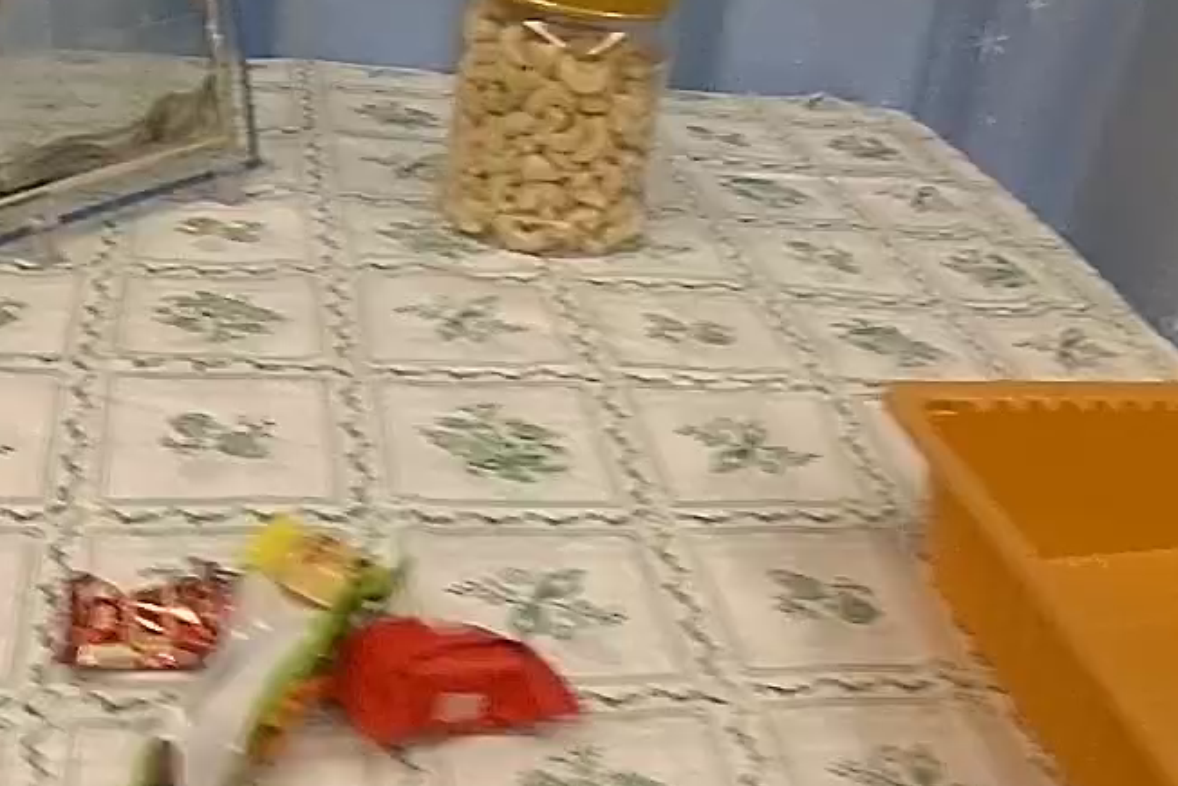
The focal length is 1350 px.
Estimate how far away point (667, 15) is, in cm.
57.6
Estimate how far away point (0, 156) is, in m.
0.522
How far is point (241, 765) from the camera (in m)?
0.322
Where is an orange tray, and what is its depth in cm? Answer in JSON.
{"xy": [1142, 555], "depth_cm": 48.9}
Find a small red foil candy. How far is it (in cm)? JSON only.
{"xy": [409, 676], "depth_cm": 35.5}
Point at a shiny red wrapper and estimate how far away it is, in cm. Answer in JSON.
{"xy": [158, 627], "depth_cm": 37.3}
